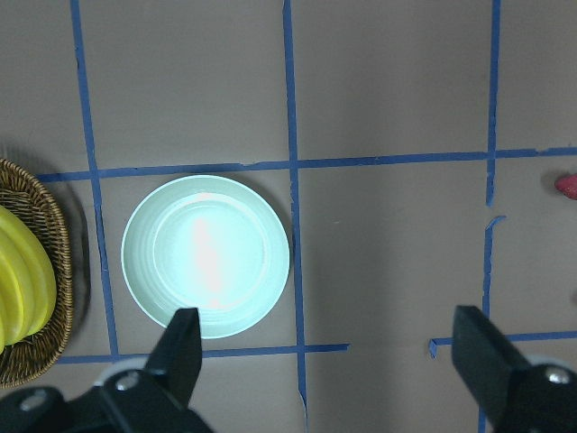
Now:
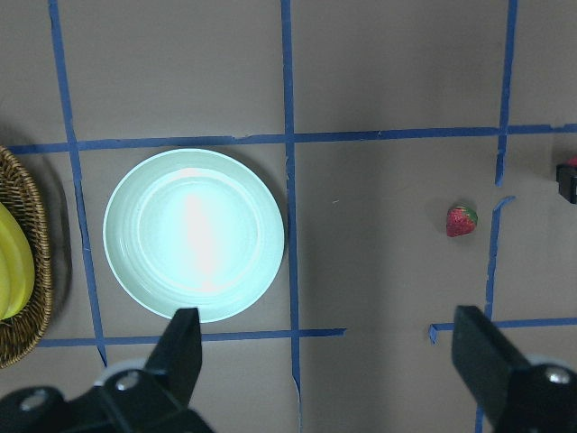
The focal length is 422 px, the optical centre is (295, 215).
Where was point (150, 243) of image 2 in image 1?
[164, 263]
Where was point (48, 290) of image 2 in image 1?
[69, 308]
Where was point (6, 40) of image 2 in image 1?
[37, 79]
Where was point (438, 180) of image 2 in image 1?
[433, 201]
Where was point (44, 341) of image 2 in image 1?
[63, 357]
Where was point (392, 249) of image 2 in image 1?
[391, 267]
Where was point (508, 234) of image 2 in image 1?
[500, 251]
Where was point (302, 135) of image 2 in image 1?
[305, 161]
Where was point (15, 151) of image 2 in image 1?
[42, 179]
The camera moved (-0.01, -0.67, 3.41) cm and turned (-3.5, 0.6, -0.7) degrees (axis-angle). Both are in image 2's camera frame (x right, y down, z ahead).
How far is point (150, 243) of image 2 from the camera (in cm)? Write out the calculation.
Match in image 1: (164, 263)
Lens distortion: small
With the camera's turn undone = (164, 263) rotated by (3.5, -0.6, 0.7) degrees = (159, 236)
Parallax in x = 159 − 150 = 9 px, too small to triangulate
Depth by eye ≈ 48.0 cm
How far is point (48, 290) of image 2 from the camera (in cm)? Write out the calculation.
Match in image 1: (69, 308)
Lens distortion: small
With the camera's turn undone = (69, 308) rotated by (3.5, -0.6, 0.7) degrees = (65, 279)
Parallax in x = 65 − 48 = 17 px
Pixels from centre = 65 − 295 = -230 px
Depth = (focal length × move right − pixels from centre × move ahead) ÷ parallax = (422 × (-0.01) − (-230) × 3.41) ÷ 17 = (-4.22 − (-784.3)) ÷ 17 = 780.08 ÷ 17 = 45.9 cm
